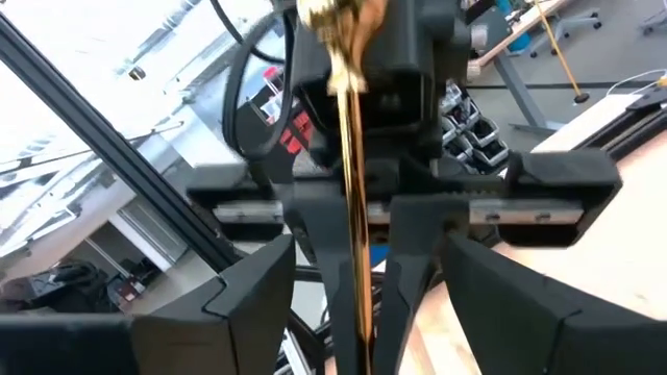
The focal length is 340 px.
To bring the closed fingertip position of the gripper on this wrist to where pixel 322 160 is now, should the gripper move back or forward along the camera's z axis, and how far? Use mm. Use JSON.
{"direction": "forward", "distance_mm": 54}

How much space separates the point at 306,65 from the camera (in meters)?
0.120

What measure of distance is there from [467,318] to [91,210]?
18.560ft

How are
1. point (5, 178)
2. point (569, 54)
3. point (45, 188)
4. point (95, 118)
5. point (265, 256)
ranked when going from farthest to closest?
point (45, 188) > point (5, 178) > point (569, 54) > point (95, 118) > point (265, 256)

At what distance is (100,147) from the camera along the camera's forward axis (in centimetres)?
46.0

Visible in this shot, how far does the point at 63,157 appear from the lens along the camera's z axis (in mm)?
3985

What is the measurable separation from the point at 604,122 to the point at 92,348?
2.574 ft

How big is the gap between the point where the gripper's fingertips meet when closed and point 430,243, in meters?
0.035

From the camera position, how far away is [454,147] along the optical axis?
2.159 metres

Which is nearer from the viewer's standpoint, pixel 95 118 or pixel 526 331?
pixel 526 331

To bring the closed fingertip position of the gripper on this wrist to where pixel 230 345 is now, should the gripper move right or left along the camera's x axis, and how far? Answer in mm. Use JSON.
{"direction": "left", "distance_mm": 29}

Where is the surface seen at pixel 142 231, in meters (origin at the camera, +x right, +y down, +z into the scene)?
(-2.820, 0.610, 4.903)

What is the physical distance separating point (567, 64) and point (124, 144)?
365.1cm

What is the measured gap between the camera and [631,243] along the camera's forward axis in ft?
1.323

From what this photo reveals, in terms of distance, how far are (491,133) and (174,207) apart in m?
2.097

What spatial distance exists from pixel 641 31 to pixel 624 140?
3.050 meters

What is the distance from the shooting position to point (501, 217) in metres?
0.149

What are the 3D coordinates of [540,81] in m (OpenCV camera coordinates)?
(1.885, -0.995, 3.062)

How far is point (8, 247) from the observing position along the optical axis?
13.934 feet

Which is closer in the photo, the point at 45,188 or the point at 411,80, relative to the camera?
the point at 411,80

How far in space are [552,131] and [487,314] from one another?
268.3cm

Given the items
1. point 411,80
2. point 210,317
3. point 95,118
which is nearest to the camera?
point 210,317

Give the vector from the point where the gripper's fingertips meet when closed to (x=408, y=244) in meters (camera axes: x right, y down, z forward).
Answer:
(0.018, 0.003, 0.023)

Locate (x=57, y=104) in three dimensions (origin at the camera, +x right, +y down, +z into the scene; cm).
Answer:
(-36.6, -11.3, 44.1)

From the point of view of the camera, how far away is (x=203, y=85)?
15.233ft

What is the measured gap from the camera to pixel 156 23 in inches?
144.85

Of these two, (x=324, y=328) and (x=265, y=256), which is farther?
(x=324, y=328)
